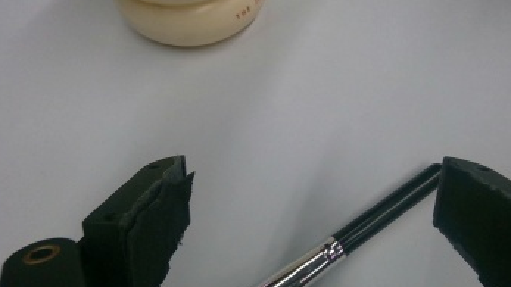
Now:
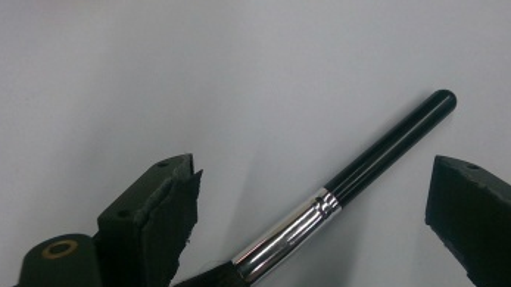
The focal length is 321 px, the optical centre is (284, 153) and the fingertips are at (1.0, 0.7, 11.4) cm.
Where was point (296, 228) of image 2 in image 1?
[306, 269]
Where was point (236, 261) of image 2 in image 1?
out of view
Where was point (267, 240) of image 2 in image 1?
[281, 276]
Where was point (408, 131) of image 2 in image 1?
[408, 195]
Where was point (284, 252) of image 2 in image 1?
out of view
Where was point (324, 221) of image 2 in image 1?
[329, 265]
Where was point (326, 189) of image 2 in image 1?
[333, 237]
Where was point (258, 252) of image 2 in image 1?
[273, 285]
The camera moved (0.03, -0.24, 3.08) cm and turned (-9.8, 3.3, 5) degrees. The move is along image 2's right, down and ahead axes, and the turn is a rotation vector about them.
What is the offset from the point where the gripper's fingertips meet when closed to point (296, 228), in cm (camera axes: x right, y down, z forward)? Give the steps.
Match in image 1: (306, 269)
Lens distortion: small
With the camera's turn undone = (306, 269) rotated by (9.8, -3.3, -5) degrees = (294, 208)
Disparity in y = 208 - 228 = -20 px
Pixels from centre = 208 - 153 = 55 px
Depth = (focal length · move down - pixels from centre · move ahead) / disparity = (321 · (-0.24) - 55 · 3.08) / (-20) = (-77.04 - 169.4) / (-20) = -246.44 / (-20) = 12.3 cm
Right of the camera = (x - centre x) · depth / focal length = (296 - 284) · 12.3 / 321 = 0.5 cm
Down from the camera = (y - centre y) · depth / focal length = (228 - 153) · 12.3 / 321 = 2.9 cm
From the fingertips = (right, down, depth) - fingertips = (0.5, 2.9, 12.3) - (1.0, 0.7, 11.4) = (-0.5, 2.2, 0.9) cm
Between the fingers? no
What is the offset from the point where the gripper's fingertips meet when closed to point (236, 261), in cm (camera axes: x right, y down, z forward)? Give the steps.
Match in image 1: out of view, so can't triangulate
Depth ≈ 12.1 cm
Right of the camera = (x - centre x) · depth / focal length = (236 - 284) · 12.1 / 321 = -1.8 cm
Down from the camera = (y - centre y) · depth / focal length = (261 - 153) · 12.1 / 321 = 4.1 cm
From the fingertips = (right, down, depth) - fingertips = (-1.8, 4.1, 12.1) - (1.0, 0.7, 11.4) = (-2.8, 3.4, 0.7) cm
Between the fingers? no
